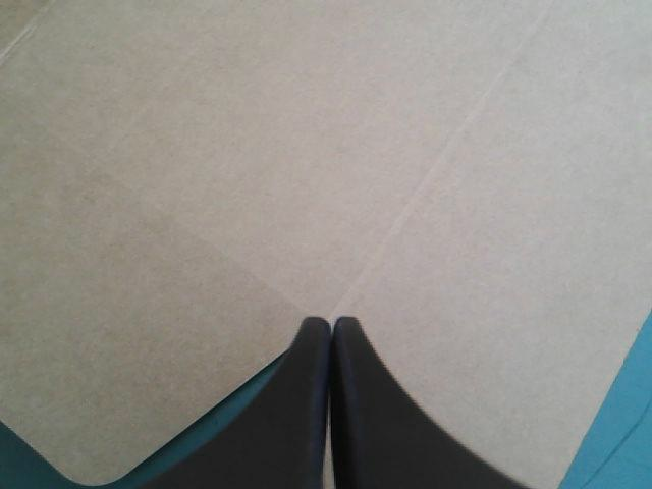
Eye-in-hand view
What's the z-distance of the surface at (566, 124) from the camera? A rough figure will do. The depth is 22 centimetres.
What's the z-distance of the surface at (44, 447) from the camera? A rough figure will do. The depth is 19 centimetres.
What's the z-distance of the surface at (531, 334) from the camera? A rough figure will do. The depth is 20 centimetres.
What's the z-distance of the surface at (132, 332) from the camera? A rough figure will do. The depth is 20 centimetres.
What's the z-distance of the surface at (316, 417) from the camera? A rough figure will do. The depth is 8 centimetres.
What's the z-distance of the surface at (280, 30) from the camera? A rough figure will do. The depth is 24 centimetres.
